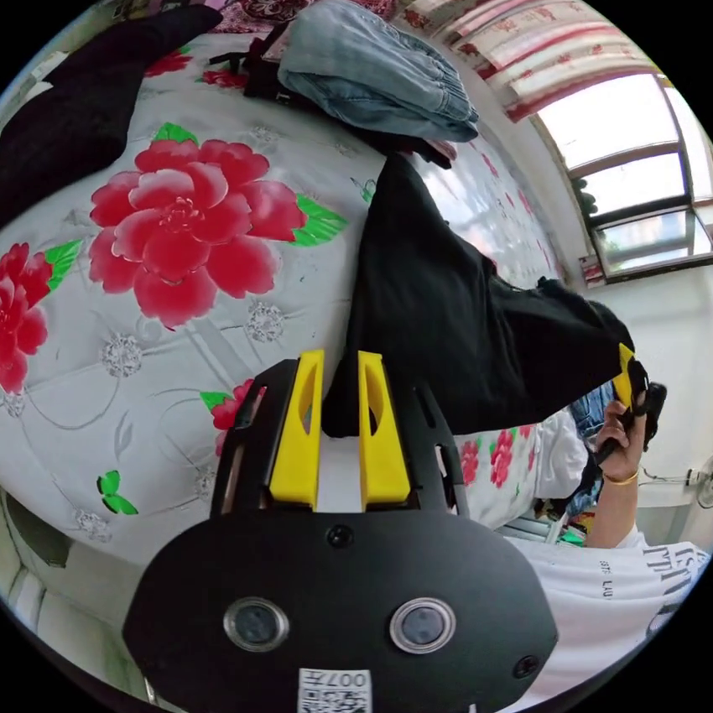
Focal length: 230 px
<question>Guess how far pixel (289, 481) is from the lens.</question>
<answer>about 6.3 centimetres</answer>
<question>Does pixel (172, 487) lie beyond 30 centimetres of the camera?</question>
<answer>no</answer>
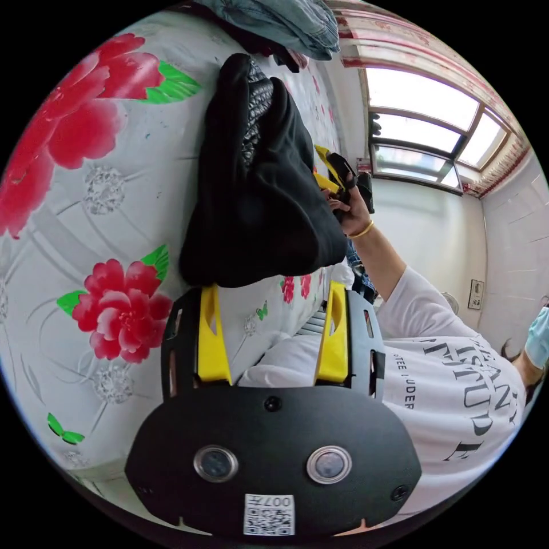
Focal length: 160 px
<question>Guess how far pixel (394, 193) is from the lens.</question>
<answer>about 168.5 centimetres</answer>
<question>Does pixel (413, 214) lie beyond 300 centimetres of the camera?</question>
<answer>no</answer>
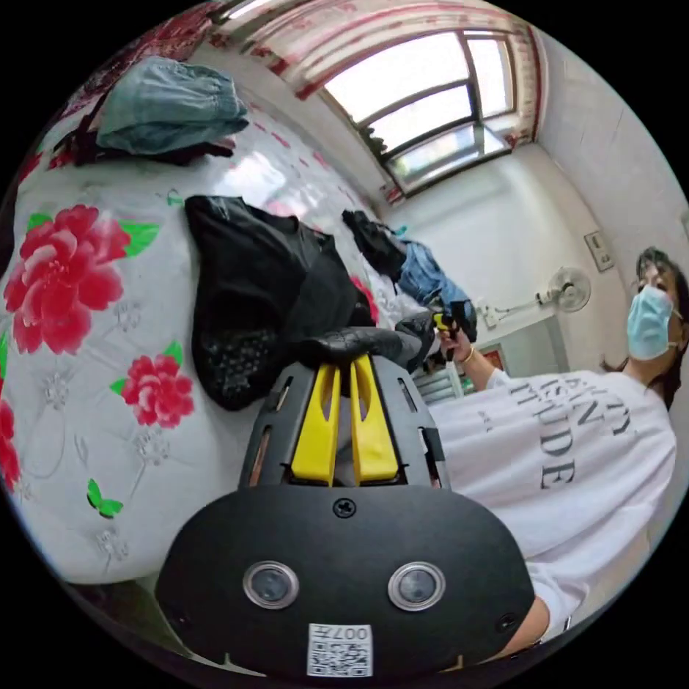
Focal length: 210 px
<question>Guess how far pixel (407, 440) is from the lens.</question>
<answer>about 6.9 centimetres</answer>
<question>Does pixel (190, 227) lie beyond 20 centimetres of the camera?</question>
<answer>yes</answer>
